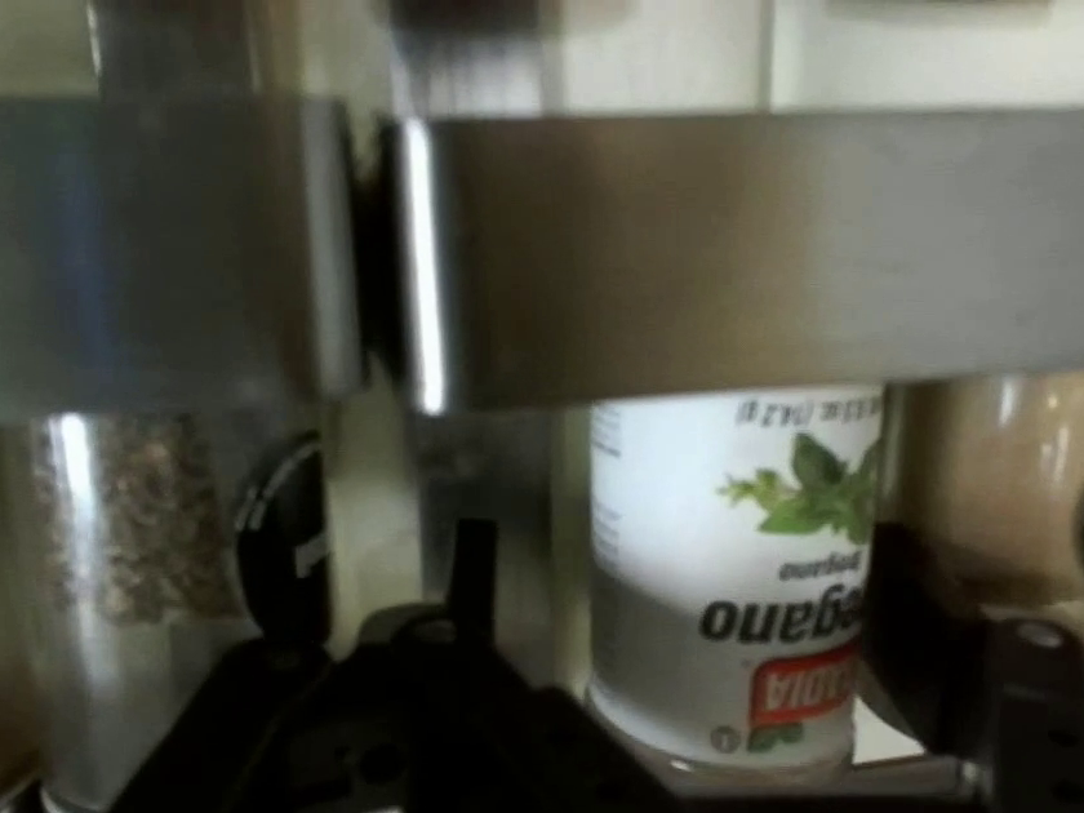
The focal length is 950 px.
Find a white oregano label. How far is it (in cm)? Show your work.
Position in the image: (733, 472)
Endpoints: (594, 575), (865, 577)
Apparent span = sqrt((865 - 594)^2 + (577 - 575)^2) = 271 px
Real span: about 4.0 cm
Distance = focal length * real span / apparent span = 950 * 4.0 / 271 = 14.0 cm
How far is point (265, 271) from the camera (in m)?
0.078
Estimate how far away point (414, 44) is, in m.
0.153
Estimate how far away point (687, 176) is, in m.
0.081
